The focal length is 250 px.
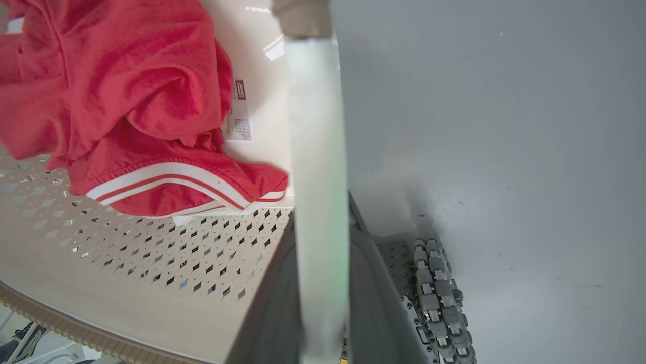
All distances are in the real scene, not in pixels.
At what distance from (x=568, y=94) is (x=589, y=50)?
61 millimetres

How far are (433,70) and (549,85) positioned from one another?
159mm

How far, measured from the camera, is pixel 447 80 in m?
0.365

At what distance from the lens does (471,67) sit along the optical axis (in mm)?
352

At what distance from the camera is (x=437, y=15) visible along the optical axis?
0.346m

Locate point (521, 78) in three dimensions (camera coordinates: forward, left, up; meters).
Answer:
(0.343, -0.282, 0.141)

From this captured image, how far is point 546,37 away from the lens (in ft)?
1.073

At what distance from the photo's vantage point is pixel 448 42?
1.164 feet

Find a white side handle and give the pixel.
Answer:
(313, 125)

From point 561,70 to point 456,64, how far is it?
142 millimetres

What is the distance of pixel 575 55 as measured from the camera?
0.324 metres

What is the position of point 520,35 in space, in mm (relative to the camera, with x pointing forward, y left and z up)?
(334, -276, 199)

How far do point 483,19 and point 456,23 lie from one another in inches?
1.40

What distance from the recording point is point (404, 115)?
0.397 metres

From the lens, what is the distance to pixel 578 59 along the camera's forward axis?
12.79 inches
